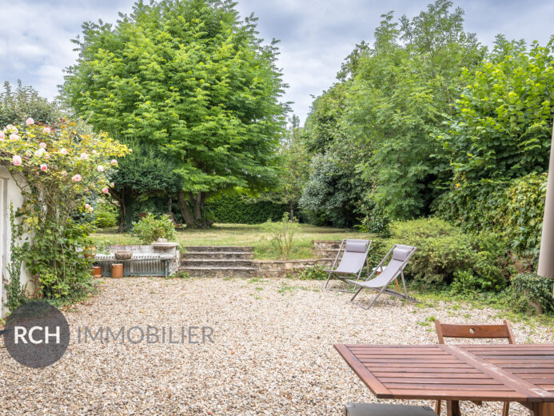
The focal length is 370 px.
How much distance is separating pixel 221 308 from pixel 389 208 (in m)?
5.14

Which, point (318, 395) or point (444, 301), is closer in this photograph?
point (318, 395)

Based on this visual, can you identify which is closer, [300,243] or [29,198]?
[29,198]

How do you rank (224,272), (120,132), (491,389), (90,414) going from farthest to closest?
(120,132) → (224,272) → (90,414) → (491,389)

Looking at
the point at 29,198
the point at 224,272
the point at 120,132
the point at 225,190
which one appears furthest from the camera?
the point at 225,190

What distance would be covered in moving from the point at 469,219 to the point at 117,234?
10.2 metres

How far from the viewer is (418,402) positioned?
114 inches

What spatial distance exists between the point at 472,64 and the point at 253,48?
9.03m

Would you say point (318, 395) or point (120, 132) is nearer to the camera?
point (318, 395)

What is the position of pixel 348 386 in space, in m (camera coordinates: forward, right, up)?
(3.11, 0.60, -1.50)

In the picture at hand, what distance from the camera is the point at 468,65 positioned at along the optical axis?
10.8 meters

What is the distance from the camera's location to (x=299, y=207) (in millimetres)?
19916

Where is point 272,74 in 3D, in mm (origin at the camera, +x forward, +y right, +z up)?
(16266, -221, 5879)

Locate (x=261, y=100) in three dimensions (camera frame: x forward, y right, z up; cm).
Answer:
(1509, -66, 441)

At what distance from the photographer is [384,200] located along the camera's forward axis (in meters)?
9.48

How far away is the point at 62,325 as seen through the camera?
475 cm

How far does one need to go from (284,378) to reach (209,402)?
0.75 metres

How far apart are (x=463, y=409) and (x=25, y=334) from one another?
4704 millimetres

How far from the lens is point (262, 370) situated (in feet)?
11.3

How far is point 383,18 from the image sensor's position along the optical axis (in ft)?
36.5

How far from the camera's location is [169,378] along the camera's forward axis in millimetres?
3250

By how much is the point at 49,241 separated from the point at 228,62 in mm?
10736

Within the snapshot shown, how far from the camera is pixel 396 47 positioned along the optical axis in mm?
10465
